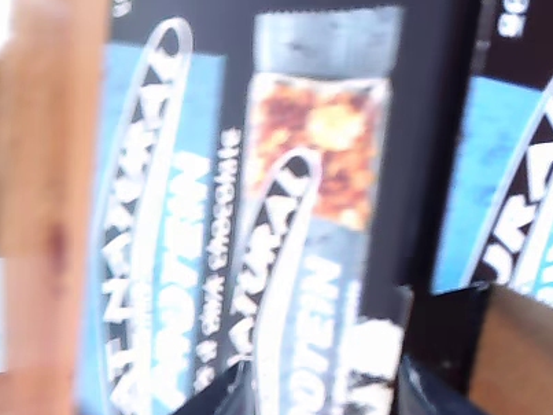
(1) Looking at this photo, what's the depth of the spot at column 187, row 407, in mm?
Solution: 107 mm
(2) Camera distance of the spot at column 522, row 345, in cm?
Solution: 14.0 cm
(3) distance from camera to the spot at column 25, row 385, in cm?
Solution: 50.0 cm
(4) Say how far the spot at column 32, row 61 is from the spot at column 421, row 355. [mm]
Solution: 436 mm
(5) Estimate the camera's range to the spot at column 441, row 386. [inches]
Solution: 4.4 in
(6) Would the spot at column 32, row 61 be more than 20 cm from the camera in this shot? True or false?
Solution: true
